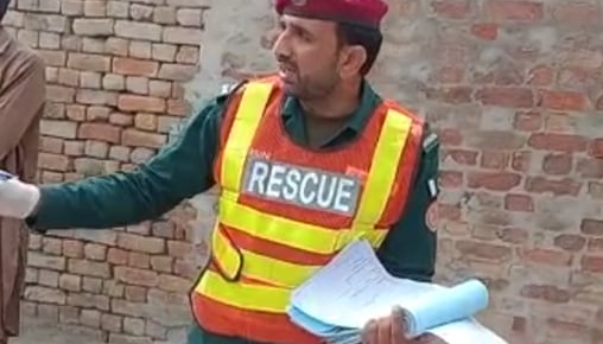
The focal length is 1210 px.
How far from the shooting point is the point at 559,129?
463 cm

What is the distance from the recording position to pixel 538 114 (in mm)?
4672

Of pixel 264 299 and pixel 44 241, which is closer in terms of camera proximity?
pixel 264 299

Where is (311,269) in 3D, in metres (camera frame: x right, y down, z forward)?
(0.02, 0.20, 2.48)

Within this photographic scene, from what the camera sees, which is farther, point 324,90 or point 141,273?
point 141,273

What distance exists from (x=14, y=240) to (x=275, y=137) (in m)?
1.84

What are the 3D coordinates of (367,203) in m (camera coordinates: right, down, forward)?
(0.14, 0.06, 2.49)

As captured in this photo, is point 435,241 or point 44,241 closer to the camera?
point 435,241

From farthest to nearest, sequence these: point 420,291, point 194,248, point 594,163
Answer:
point 194,248
point 594,163
point 420,291

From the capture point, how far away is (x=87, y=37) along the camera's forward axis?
6.01 m

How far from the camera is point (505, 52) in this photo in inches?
187

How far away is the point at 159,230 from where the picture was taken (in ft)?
19.0

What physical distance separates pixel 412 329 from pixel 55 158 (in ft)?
13.9

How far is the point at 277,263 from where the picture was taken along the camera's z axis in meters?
2.49

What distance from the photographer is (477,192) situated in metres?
4.86

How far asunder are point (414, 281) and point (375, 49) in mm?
498

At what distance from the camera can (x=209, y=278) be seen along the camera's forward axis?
2.62 meters

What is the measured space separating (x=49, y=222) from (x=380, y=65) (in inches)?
107

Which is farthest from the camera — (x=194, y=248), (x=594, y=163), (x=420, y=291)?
(x=194, y=248)

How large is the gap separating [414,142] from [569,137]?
7.23ft

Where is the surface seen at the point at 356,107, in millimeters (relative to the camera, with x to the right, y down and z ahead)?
(118, -138, 2584)

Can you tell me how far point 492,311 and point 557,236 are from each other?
0.42 m

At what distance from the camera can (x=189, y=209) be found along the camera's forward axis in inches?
225
